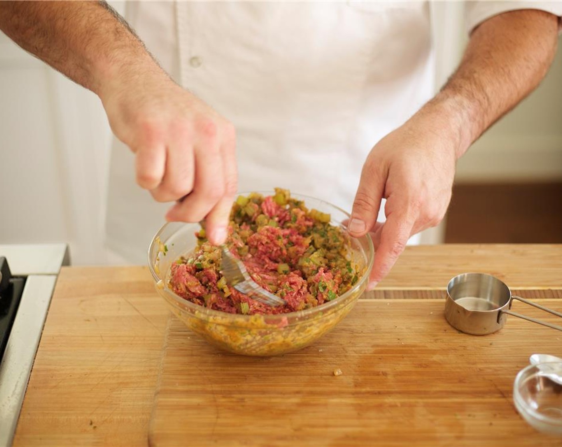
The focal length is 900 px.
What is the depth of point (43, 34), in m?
0.951
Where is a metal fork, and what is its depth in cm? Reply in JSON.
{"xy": [245, 280], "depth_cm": 85.8}
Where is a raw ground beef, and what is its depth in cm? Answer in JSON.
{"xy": [270, 257], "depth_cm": 92.4}
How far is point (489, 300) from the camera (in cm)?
95.5
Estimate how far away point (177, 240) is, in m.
0.969
